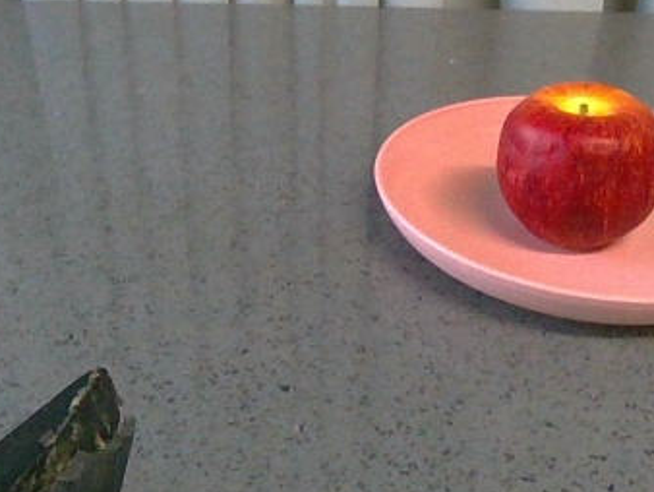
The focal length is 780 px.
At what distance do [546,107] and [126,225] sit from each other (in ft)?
0.657

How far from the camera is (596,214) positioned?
1.022 ft

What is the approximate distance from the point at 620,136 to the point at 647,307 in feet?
0.234

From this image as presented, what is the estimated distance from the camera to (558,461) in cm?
24.3

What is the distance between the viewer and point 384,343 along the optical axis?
294 mm

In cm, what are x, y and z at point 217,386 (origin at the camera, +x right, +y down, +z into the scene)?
(-3.8, 4.9, 27.5)

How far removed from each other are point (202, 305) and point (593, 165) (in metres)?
0.166

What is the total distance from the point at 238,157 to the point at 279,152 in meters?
0.023

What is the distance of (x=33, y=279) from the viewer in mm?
333

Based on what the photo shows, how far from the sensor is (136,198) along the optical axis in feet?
1.302

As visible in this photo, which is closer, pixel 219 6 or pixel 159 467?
pixel 159 467

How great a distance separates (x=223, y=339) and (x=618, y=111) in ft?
0.606

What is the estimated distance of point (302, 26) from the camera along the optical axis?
0.666 meters

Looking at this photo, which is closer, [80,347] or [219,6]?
[80,347]

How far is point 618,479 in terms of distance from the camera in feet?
0.775

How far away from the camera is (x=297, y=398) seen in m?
0.269

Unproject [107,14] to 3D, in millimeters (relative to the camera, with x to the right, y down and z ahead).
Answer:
(-196, -207, 689)

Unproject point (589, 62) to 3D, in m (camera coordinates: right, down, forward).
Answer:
(0.205, -0.143, 0.590)

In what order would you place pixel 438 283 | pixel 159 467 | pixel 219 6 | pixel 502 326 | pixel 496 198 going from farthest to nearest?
1. pixel 219 6
2. pixel 496 198
3. pixel 438 283
4. pixel 502 326
5. pixel 159 467

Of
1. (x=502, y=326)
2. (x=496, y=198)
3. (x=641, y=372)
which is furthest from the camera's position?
(x=496, y=198)

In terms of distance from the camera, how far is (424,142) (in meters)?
0.400

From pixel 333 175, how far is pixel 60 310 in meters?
0.164

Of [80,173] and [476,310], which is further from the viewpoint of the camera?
[80,173]
